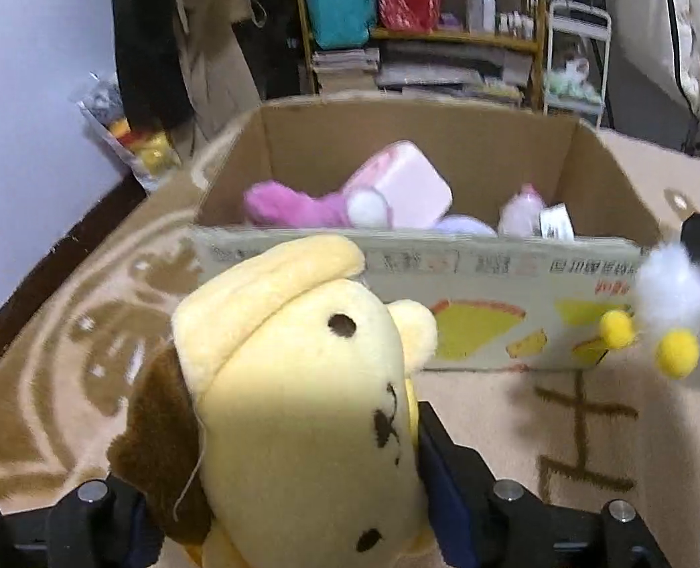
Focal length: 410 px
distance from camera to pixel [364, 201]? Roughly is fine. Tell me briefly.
0.17 m.

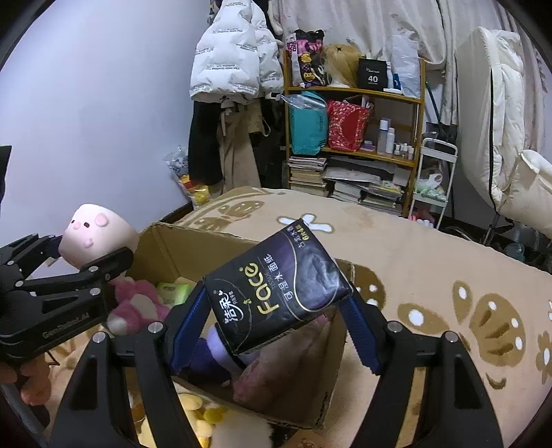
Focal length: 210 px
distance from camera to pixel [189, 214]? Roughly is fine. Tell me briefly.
0.53 m.

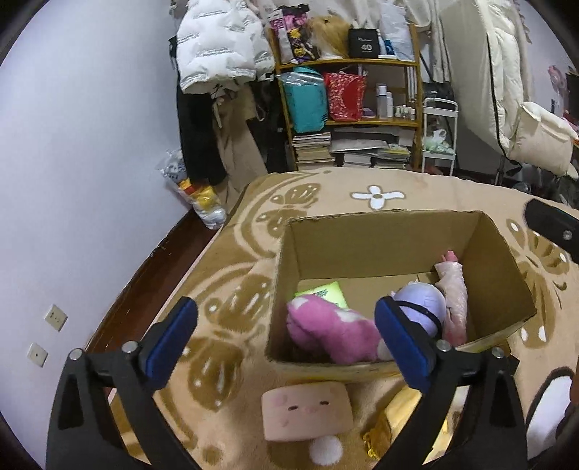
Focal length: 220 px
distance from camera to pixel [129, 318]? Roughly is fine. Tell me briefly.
0.81 m.

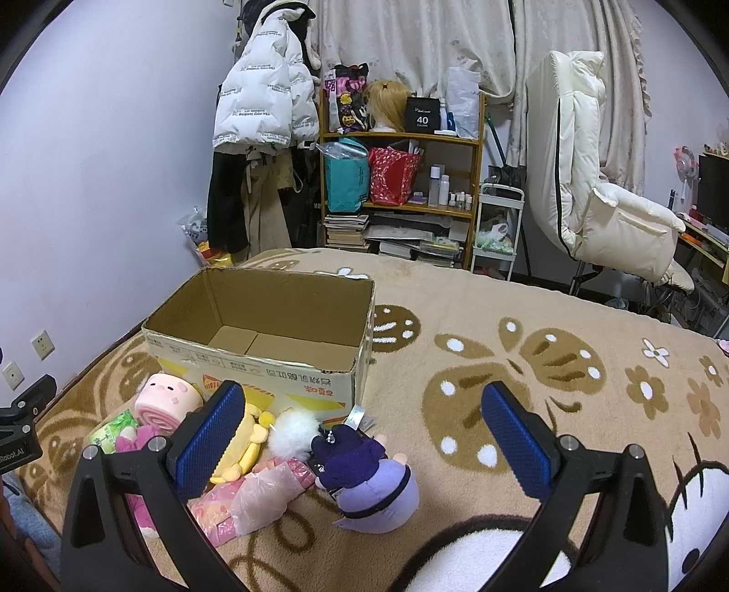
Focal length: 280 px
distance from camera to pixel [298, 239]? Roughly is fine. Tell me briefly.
1.31 m.

